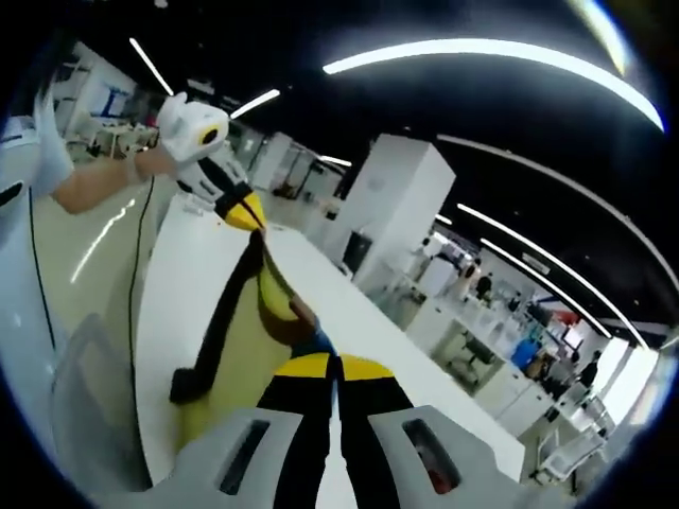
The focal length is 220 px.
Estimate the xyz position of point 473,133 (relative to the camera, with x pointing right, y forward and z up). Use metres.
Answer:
(1.769, 2.161, 1.555)

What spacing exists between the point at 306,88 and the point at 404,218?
9.354ft

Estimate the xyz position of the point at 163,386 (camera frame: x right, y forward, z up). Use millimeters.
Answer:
(-363, 311, -280)

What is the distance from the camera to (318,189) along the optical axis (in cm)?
808.1

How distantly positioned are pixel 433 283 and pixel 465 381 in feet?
4.946

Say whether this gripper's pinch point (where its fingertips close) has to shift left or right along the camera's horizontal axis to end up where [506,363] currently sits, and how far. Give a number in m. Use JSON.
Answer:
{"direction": "right", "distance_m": 1.650}

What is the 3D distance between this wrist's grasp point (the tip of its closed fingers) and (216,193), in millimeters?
228

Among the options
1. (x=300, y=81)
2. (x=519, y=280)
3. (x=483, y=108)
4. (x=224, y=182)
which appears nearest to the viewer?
(x=224, y=182)

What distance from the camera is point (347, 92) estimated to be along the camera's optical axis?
2.835 meters

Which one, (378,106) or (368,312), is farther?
(378,106)

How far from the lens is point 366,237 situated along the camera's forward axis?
308.9 centimetres

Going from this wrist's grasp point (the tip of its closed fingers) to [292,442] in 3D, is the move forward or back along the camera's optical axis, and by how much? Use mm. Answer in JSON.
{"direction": "back", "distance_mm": 82}

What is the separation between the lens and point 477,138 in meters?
2.209

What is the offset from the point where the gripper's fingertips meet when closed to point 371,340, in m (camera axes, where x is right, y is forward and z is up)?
(0.152, 0.811, -0.326)

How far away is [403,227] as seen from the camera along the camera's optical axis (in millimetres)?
3114

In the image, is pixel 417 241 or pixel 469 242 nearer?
pixel 417 241

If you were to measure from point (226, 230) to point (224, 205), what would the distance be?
1.154 metres

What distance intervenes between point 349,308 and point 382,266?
215.6 centimetres

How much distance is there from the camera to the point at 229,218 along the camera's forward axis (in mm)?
246

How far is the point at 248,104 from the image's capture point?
4515 millimetres

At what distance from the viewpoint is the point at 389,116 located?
297.9 cm

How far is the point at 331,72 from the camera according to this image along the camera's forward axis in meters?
1.978

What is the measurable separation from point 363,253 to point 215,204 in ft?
9.093

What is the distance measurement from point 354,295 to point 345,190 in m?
2.923

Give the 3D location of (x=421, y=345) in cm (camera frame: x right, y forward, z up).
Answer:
(97.9, 226.9, -102.3)

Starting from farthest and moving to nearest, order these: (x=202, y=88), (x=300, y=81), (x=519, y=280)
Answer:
1. (x=519, y=280)
2. (x=202, y=88)
3. (x=300, y=81)
